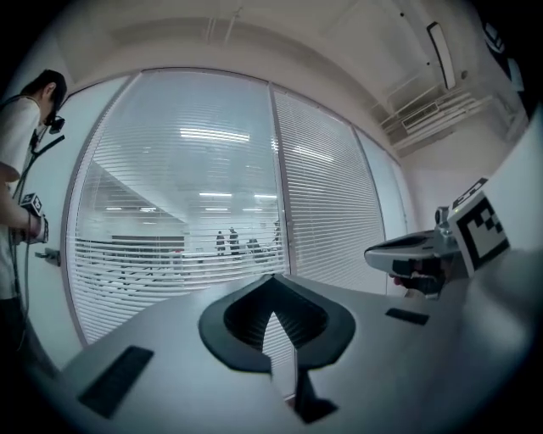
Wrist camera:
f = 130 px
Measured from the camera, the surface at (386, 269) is 12.5 centimetres away.
